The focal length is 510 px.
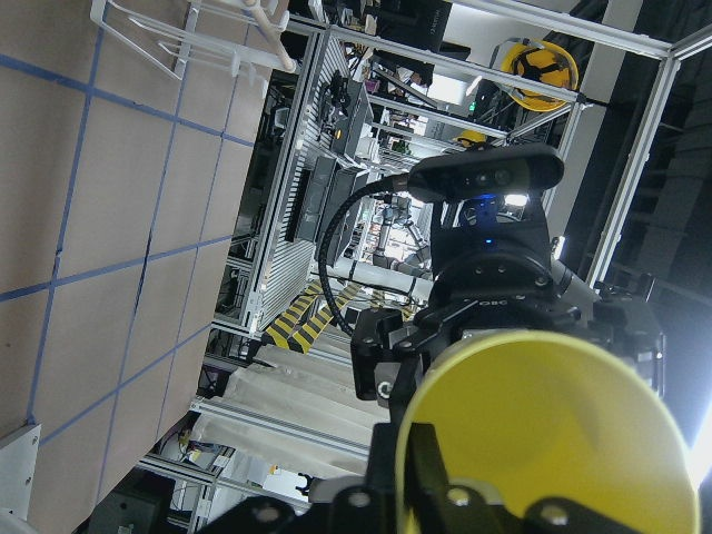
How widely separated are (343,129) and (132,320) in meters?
1.795

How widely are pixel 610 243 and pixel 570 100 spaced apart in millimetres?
765

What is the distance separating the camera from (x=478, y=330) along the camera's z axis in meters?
0.256

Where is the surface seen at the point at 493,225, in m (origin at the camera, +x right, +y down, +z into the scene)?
(0.079, -0.025, 0.308)

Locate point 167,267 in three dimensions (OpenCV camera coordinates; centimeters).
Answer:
(-37.2, 0.3, 99.0)

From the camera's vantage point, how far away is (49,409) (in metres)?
0.717

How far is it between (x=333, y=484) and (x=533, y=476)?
0.097m

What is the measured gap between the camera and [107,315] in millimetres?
806

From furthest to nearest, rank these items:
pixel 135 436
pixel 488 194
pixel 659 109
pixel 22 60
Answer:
pixel 659 109 → pixel 135 436 → pixel 22 60 → pixel 488 194

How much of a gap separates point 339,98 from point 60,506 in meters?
1.836

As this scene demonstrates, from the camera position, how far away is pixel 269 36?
2.139ft

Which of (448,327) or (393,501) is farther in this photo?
(448,327)

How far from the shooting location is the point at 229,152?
114.9cm

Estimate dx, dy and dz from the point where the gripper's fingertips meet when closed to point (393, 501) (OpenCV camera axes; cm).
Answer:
(-0.5, -0.6, -4.7)

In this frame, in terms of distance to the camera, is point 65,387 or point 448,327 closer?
point 448,327

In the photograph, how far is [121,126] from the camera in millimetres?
693

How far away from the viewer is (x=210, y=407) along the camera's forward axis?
1.481 metres

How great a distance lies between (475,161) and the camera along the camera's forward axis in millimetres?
290

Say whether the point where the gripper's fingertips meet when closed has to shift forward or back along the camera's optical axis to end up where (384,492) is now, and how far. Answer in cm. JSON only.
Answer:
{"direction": "back", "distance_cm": 4.6}

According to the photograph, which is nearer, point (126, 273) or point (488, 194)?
point (488, 194)

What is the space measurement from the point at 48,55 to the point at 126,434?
762mm

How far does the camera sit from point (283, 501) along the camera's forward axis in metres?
0.114

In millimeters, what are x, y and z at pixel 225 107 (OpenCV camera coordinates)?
(-276, -324, 1048)

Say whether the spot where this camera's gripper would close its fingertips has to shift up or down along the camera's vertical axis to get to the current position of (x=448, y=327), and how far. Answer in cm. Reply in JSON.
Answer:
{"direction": "up", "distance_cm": 2.8}

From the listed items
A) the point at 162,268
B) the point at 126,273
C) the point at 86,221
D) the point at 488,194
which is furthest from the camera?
the point at 162,268

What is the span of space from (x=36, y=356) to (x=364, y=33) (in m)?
1.542

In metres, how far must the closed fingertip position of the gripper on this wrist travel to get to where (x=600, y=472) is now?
0.068
